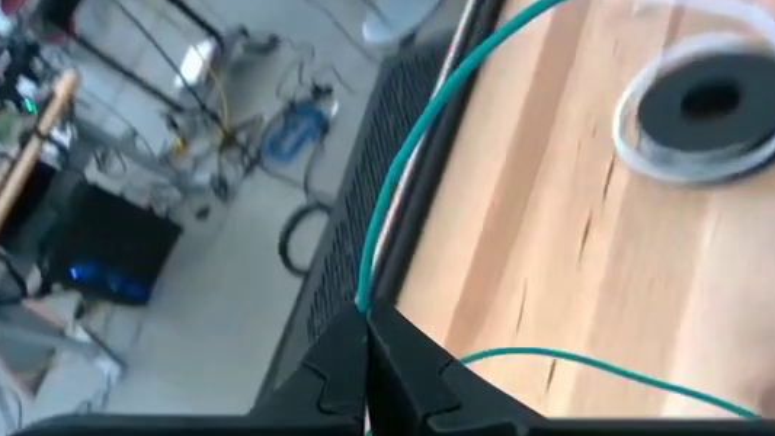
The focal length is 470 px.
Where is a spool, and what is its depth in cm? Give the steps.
Pixel: (713, 105)
Opposite edges: (711, 54), (711, 182)
Apparent size = 182 − 54 = 128 px
Physical size ≈ 7.1 cm
Distance from the camera = focal length × physical size ÷ apparent size = 470 × 7.1 ÷ 128 = 26.1 cm
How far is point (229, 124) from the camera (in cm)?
251.1
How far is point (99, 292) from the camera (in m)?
2.234
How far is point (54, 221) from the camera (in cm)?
211.1
